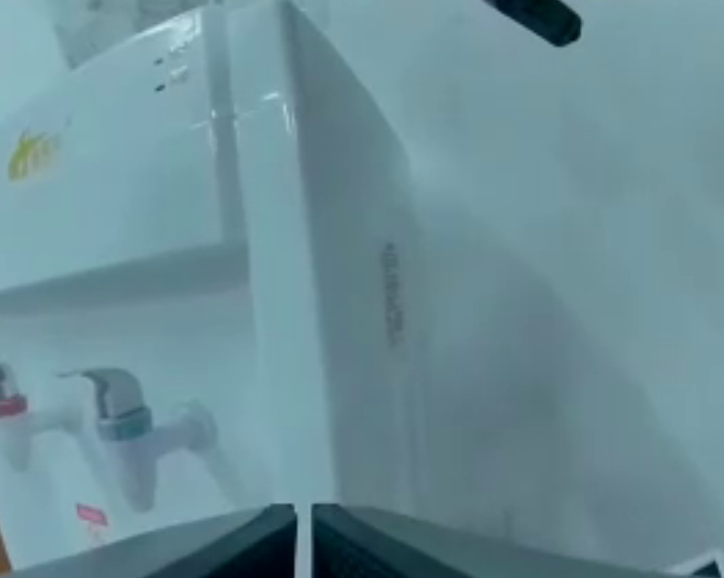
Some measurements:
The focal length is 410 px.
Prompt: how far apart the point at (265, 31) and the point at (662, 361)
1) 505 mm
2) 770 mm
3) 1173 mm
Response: 1) 505 mm

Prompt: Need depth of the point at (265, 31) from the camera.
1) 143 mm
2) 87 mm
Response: 1) 143 mm

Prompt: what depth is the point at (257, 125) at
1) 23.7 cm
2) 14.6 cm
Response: 2) 14.6 cm

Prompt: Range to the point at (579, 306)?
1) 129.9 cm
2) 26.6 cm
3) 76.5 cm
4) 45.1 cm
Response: 4) 45.1 cm

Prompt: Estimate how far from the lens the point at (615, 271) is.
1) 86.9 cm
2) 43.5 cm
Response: 2) 43.5 cm

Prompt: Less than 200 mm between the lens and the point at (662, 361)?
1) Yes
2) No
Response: 2) No

